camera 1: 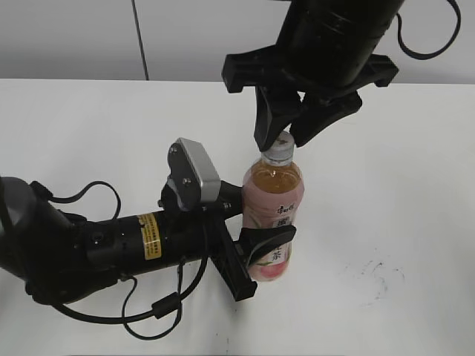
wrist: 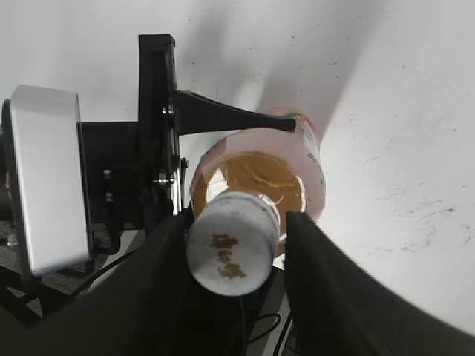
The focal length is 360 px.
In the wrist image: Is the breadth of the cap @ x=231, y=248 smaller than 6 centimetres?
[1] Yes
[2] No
[1]
